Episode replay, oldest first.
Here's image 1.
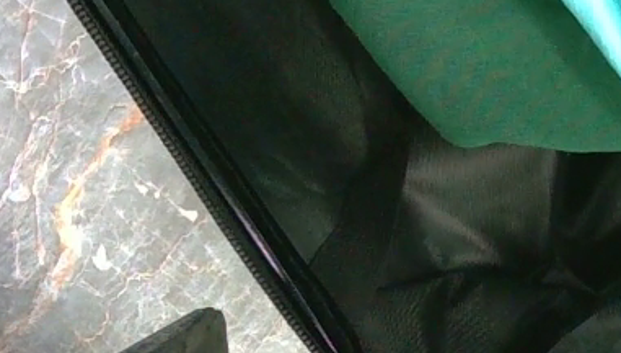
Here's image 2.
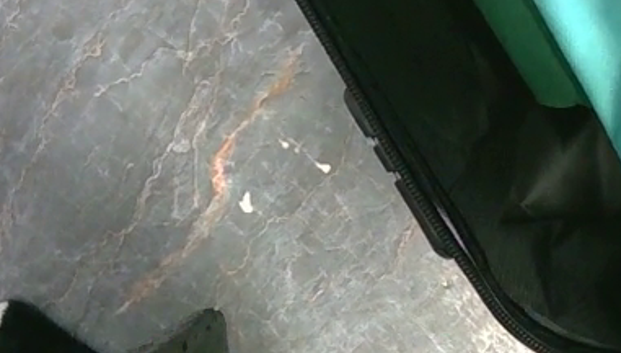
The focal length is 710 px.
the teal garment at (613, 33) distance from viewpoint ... 231 mm
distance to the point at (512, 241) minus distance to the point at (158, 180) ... -138 mm
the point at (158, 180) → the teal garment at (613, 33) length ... 259 mm
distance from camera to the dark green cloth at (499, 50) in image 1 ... 219 mm
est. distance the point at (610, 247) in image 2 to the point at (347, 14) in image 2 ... 150 mm
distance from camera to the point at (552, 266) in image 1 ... 263 mm
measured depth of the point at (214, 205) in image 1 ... 201 mm
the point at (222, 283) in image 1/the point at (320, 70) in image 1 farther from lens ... the point at (222, 283) in image 1
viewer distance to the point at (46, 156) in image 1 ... 343 mm
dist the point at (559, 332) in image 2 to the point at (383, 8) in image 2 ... 149 mm
